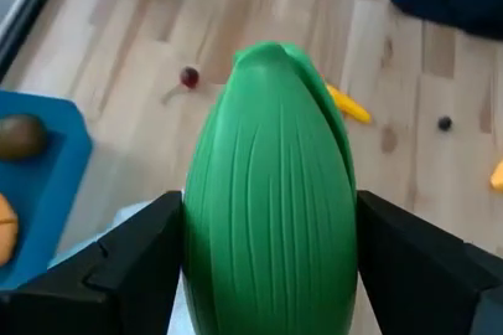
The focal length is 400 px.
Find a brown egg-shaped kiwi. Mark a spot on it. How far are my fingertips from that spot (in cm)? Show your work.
Where the fingertips would meet: at (275, 212), depth: about 11.0 cm
Brown egg-shaped kiwi: at (16, 134), depth: about 41.9 cm
Ahead = object depth - fingertip depth = 41.9 - 11.0 = 30.9 cm
Right of the fingertips: about -24.2 cm
Down from the fingertips: about -2.7 cm
Distance = sqrt(ahead^2 + right^2 + down^2) = sqrt(30.9^2 + (-24.2)^2 + (-2.7)^2) = 39.3 cm
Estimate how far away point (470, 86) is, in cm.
48.1
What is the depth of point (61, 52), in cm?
51.3
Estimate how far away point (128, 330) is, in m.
0.064
